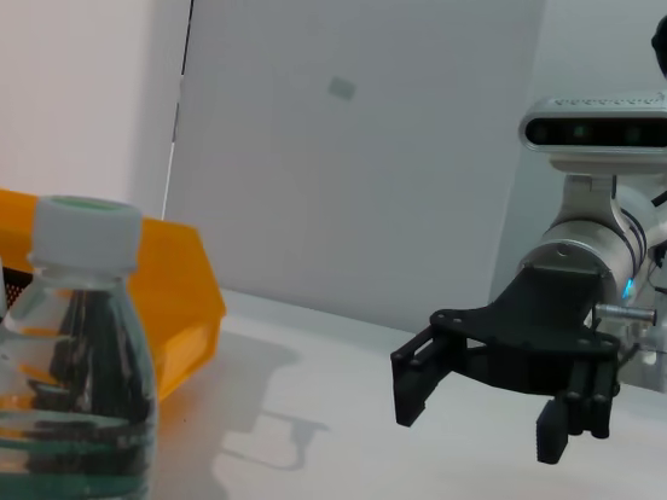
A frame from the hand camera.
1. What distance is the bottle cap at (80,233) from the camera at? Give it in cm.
approx. 20.1 cm
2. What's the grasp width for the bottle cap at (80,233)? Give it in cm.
approx. 2.9 cm
